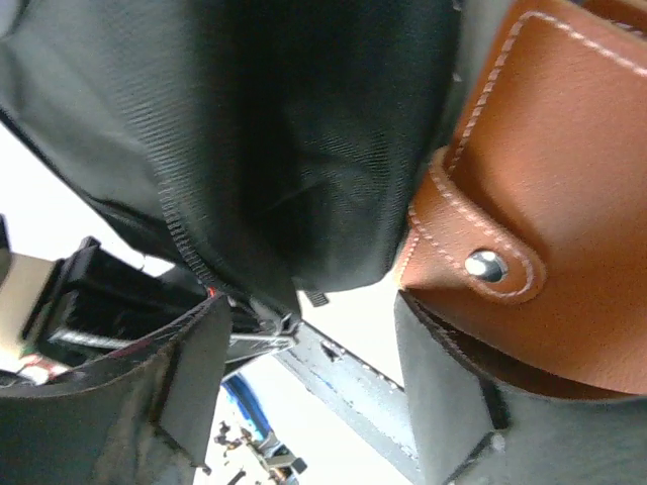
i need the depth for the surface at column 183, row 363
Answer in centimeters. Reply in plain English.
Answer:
The surface at column 183, row 363 is at a depth of 9.1 cm.
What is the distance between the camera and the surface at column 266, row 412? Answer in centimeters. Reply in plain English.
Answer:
The distance between the lens and the surface at column 266, row 412 is 83.1 cm.
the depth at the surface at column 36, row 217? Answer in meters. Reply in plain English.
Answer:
Looking through the camera, the surface at column 36, row 217 is about 0.629 m away.
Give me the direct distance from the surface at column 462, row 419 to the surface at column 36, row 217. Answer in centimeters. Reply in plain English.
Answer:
The 3D distance between the surface at column 462, row 419 and the surface at column 36, row 217 comes to 74.1 cm.
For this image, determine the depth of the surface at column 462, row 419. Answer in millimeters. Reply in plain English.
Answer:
Along the camera's viewing axis, the surface at column 462, row 419 is 78 mm out.
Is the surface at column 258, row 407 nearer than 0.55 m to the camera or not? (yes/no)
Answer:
No
